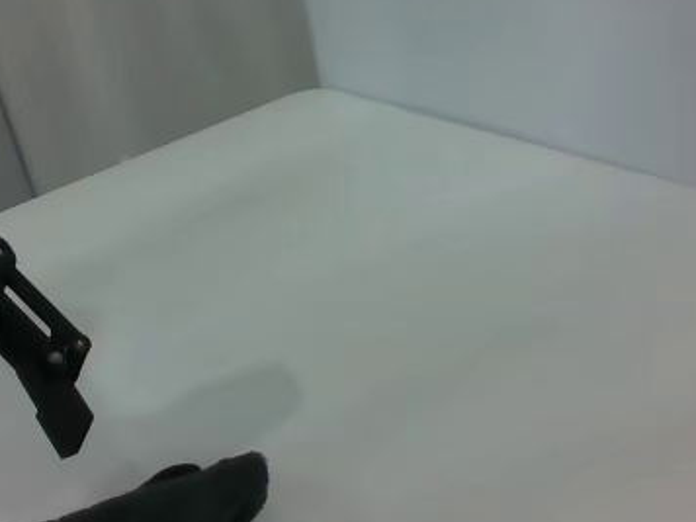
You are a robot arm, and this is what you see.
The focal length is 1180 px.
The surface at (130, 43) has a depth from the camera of 1.544 m.
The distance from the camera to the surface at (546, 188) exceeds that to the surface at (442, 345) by 0.132 m.
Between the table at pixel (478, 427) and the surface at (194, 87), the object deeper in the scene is the surface at (194, 87).
